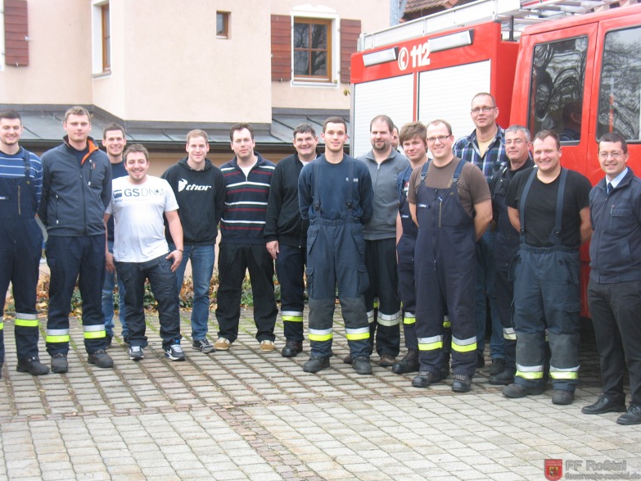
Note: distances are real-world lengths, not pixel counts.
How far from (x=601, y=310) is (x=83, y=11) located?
13993 millimetres

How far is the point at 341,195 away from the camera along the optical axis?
7.30 metres

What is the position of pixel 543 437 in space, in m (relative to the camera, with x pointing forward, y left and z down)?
(5.60, -1.34, 1.18)

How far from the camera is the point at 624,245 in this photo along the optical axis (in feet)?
19.5

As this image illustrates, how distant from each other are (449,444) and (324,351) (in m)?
2.18

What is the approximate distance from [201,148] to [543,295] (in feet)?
10.5

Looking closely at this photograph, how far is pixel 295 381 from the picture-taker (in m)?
7.14

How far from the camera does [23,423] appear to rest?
593 cm

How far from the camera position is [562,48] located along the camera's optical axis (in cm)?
702

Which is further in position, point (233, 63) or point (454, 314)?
point (233, 63)

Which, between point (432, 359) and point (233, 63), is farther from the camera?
point (233, 63)

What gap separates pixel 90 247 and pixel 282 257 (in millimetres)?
1617

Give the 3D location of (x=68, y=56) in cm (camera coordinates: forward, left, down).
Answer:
(1762, 478, -349)

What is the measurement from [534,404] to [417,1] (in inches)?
731

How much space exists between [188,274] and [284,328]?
5.88 m

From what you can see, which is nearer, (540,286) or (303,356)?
(540,286)

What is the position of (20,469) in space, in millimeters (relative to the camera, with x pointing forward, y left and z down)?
(5012, 1621, 1232)

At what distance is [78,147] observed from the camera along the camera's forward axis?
289 inches

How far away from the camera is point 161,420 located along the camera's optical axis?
599 cm

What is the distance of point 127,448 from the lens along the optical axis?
5.39m

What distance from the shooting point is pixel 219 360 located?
7.92 m

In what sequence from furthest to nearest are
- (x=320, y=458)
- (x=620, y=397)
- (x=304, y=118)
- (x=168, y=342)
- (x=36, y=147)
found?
(x=304, y=118) > (x=36, y=147) > (x=168, y=342) > (x=620, y=397) > (x=320, y=458)

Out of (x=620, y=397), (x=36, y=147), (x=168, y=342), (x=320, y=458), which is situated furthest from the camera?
(x=36, y=147)
